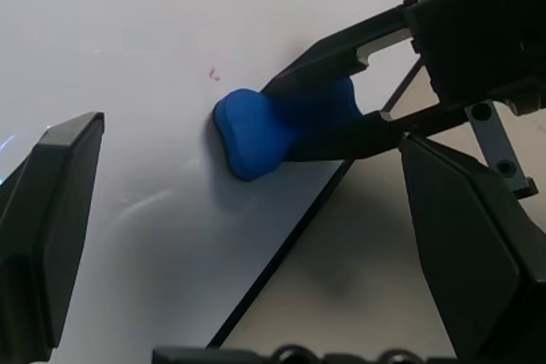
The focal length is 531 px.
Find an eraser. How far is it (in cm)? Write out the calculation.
Pixel: (251, 135)
Edge pixels: (222, 143), (354, 97)
Span in the image = √((354 − 222)² + (143 − 97)²) = 140 px
Real span ≈ 6.8 cm
Distance from the camera = focal length × real span ÷ span in the image = 531 × 6.8 ÷ 140 = 25.8 cm
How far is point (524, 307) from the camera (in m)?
0.08
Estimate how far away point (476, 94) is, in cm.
19.4
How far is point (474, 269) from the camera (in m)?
0.09
